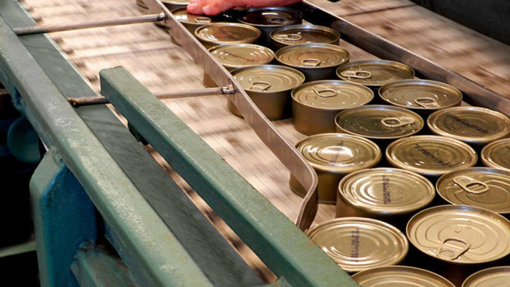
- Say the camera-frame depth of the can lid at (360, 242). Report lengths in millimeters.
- About 901 mm.
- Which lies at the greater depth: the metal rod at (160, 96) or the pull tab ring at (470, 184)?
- The metal rod is deeper.
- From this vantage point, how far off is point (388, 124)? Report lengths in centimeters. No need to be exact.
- Its depth is about 107 cm.
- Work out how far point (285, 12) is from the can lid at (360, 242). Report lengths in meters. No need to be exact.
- It's about 0.57 m.
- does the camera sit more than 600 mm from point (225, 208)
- yes
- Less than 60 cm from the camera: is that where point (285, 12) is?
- no
